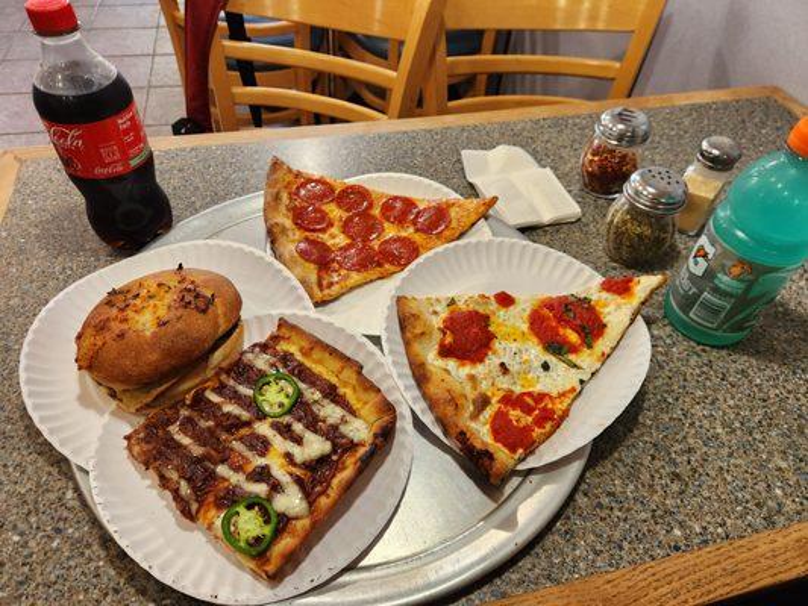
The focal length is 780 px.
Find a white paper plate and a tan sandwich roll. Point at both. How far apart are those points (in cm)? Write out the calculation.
White paper plate: at (72, 306), depth: about 62.6 cm
Tan sandwich roll: at (161, 335), depth: about 57.8 cm
Offset in the image plane: about 8.9 cm
Depth offset = 62.6 - 57.8 = 4.8 cm
Straight-line distance = sqrt(offset in the image plane^2 + depth offset^2) = sqrt(8.9^2 + 4.8^2) = 10.1 cm
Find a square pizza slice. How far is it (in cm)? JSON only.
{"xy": [269, 444], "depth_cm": 54.6}
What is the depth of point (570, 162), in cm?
84.5
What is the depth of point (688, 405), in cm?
61.8
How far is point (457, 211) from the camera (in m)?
0.75
